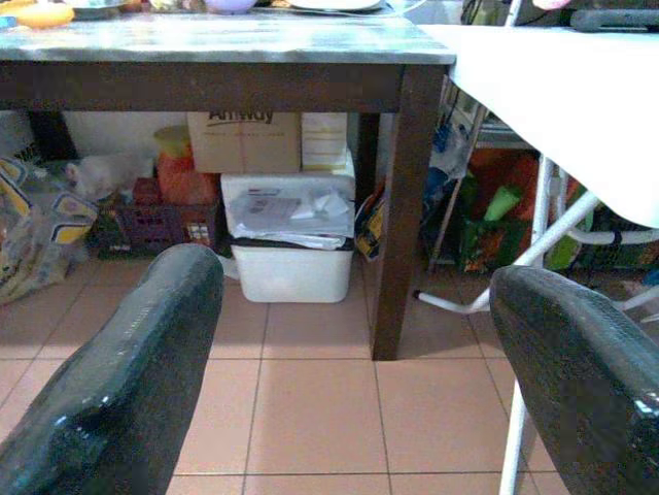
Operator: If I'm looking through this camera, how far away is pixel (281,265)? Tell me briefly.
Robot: 1.059 m from the camera.
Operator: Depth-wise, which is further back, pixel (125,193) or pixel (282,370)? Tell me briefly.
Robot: My answer is pixel (125,193).
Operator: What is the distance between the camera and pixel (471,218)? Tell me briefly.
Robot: Around 1.125 m.
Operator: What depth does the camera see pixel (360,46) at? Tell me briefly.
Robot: I'd say 0.594 m.
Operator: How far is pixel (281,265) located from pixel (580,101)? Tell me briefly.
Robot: Roughly 0.806 m.
